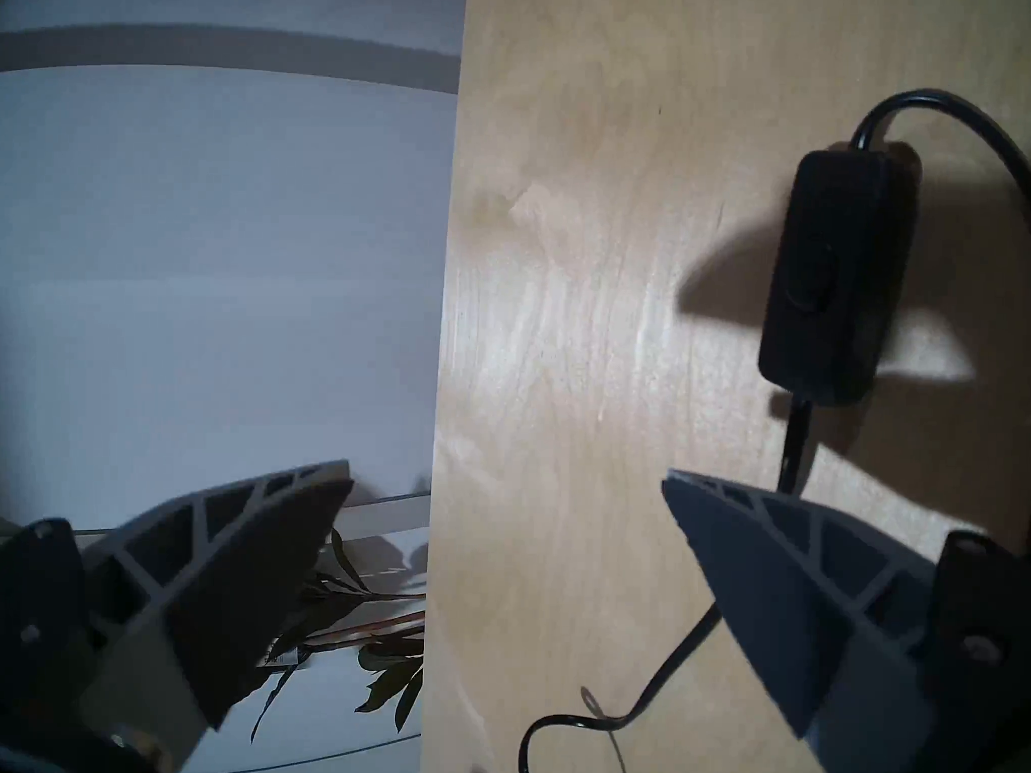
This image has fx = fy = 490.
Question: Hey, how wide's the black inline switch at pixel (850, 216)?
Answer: About 2.9 cm, judging by the image.

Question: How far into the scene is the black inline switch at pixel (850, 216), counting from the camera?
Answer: Estimated at 9.9 cm.

